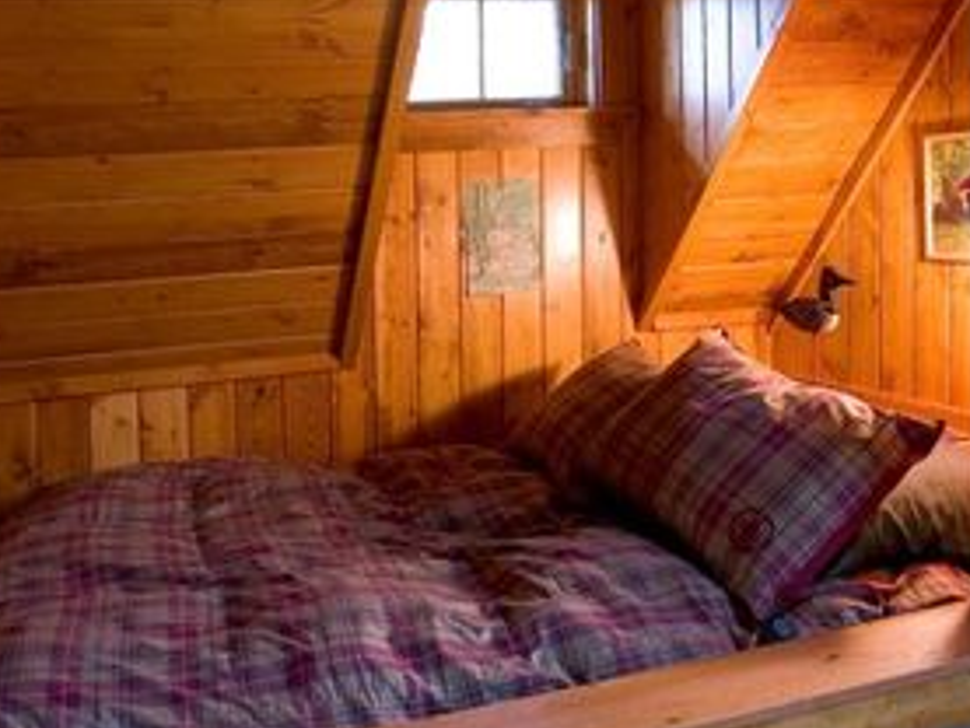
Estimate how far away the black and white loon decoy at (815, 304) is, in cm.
321.1
